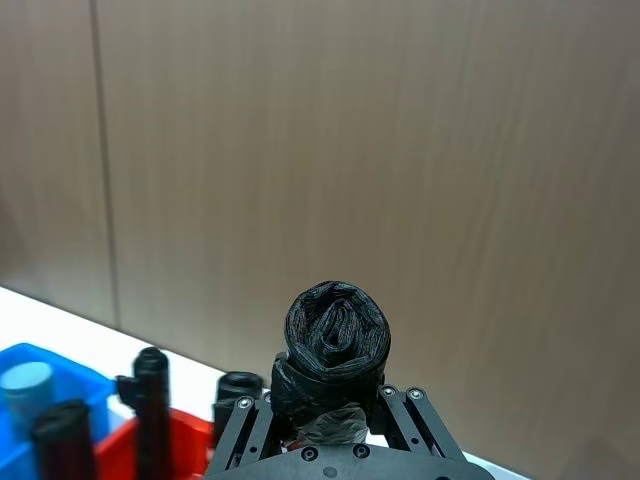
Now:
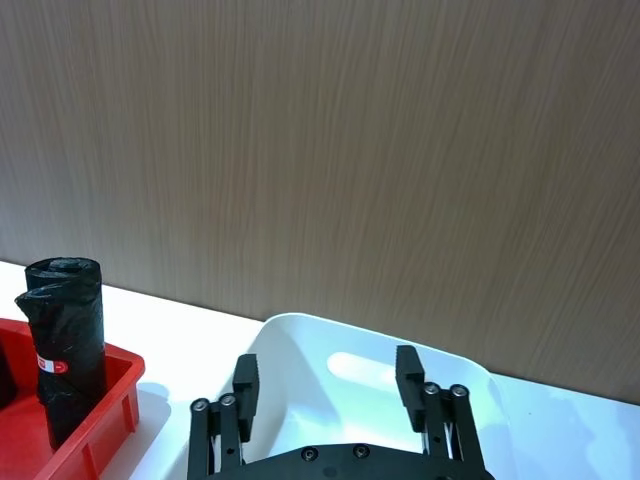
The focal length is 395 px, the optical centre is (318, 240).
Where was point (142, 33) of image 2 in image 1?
[298, 187]
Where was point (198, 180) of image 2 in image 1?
hidden
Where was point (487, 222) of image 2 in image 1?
[598, 364]
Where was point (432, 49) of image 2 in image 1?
[544, 215]
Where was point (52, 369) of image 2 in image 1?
hidden
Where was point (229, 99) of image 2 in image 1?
[362, 240]
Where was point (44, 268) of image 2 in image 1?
[225, 382]
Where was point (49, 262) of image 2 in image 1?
[228, 376]
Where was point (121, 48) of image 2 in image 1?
[279, 196]
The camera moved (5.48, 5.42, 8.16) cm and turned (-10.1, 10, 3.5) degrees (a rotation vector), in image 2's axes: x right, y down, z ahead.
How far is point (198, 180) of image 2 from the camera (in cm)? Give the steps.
Same point in image 1: hidden, so can't triangulate
Depth ≈ 43.5 cm
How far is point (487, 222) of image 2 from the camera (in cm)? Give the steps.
Same point in image 1: (598, 364)
Lens distortion: small
With the camera's turn undone = (598, 364) rotated by (10.1, -10, -3.5) degrees = (502, 270)
Shift in y = 270 - 222 = 48 px
Pixels from centre = 270 - 240 = 30 px
Depth = (focal length · move down - pixels from centre · move ahead) / shift = (395 · 5.42 - 30 · 8.16) / 48 = (2140.9 - 244.8) / 48 = 1896.1 / 48 = 39.5 cm
